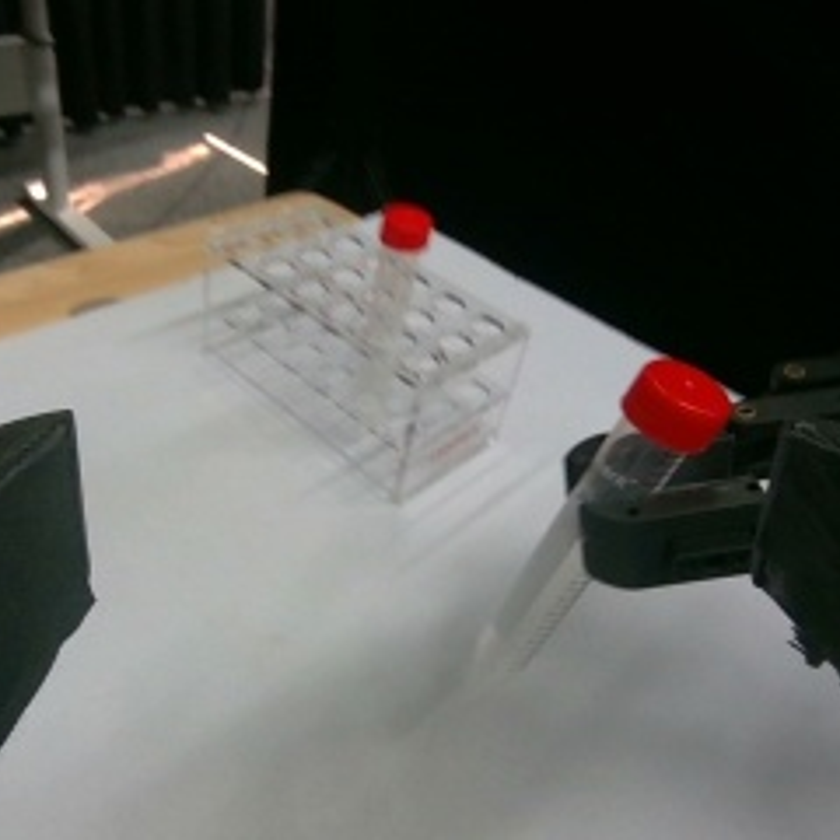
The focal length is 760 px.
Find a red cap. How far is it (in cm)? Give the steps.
Position in the image: (677, 404)
Endpoints: (636, 378), (717, 432)
Apparent span = √((717 − 636)² + (432 − 378)²) = 97 px
True span ≈ 2.0 cm
Depth = focal length × true span ÷ apparent span = 760 × 2.0 ÷ 97 = 15.7 cm
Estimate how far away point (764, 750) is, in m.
0.288
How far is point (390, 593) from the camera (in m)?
0.323
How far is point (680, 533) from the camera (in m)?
0.169
